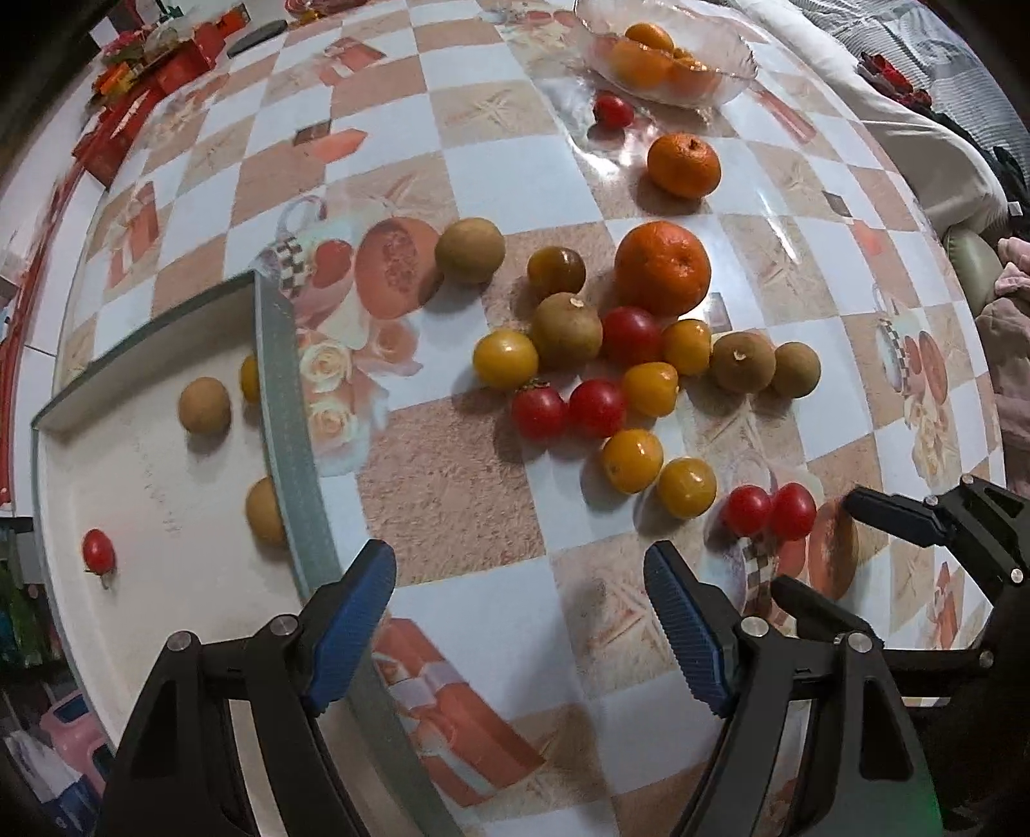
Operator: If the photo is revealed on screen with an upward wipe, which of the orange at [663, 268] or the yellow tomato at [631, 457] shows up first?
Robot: the yellow tomato
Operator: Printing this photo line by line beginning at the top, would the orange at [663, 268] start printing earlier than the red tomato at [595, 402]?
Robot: yes
